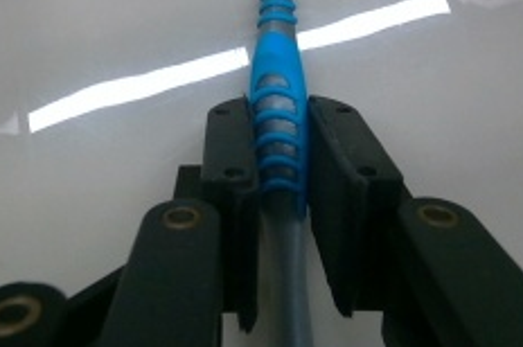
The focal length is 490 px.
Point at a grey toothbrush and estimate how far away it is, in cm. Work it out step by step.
Pixel: (276, 84)
Edge pixels: (251, 106), (305, 104)
Apparent span = sqrt((305 - 251)^2 + (106 - 104)^2) = 54 px
Physical span: about 1.0 cm
Depth = focal length * physical span / apparent span = 490 * 1.0 / 54 = 9.1 cm
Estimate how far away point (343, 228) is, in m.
0.07
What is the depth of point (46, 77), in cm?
11.9
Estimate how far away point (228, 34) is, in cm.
11.9
